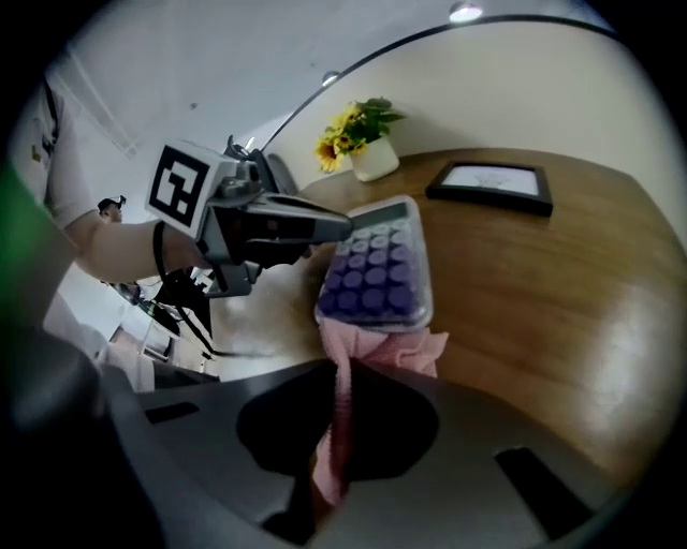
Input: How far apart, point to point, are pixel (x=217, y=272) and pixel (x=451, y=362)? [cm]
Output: approximately 21.3 cm
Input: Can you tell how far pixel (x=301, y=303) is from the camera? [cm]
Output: approximately 19.0 cm
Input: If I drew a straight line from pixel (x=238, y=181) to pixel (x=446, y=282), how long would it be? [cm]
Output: approximately 20.1 cm
